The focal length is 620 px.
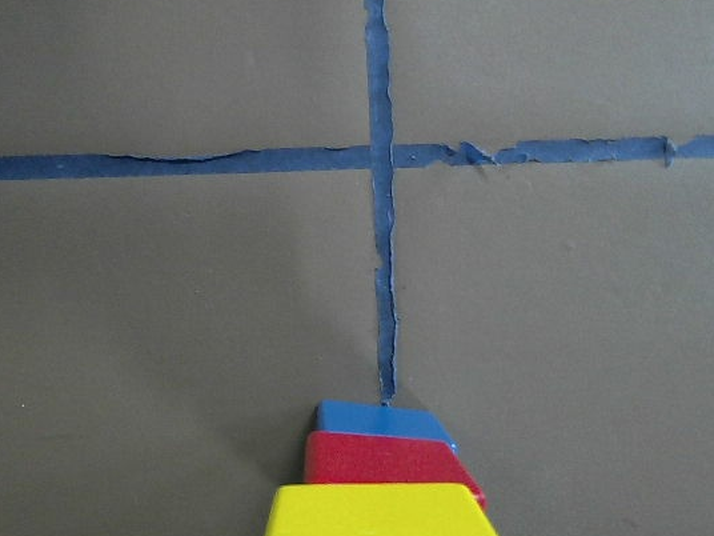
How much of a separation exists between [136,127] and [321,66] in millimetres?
82

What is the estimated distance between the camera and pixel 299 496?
154 mm

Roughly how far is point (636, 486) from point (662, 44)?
19.4 centimetres

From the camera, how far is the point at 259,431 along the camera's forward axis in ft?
0.862

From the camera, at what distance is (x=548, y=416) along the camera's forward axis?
0.896 ft

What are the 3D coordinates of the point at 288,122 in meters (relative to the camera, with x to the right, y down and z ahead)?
(-0.029, -0.061, 0.262)

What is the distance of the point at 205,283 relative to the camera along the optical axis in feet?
0.853

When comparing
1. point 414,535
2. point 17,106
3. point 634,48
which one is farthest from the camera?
point 634,48

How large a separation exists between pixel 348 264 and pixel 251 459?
0.306 ft

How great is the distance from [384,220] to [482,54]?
3.24 inches

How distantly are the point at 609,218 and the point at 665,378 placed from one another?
2.96 inches

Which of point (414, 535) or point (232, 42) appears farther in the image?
point (232, 42)

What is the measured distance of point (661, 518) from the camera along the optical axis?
0.278 meters

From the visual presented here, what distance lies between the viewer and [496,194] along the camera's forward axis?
0.885ft

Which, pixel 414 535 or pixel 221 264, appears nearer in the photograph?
pixel 414 535

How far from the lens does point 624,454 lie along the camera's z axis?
0.276m

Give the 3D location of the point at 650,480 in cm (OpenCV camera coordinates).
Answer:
(13.0, 9.4, 27.8)

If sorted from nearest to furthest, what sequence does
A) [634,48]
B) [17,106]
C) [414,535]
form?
[414,535] → [17,106] → [634,48]

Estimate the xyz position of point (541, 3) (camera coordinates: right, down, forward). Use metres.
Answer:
(0.079, -0.113, 0.271)

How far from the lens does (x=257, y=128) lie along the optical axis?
0.856ft

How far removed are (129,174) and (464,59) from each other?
0.490 ft

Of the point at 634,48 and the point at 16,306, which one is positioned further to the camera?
the point at 634,48

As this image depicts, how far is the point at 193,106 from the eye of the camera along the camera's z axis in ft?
0.848
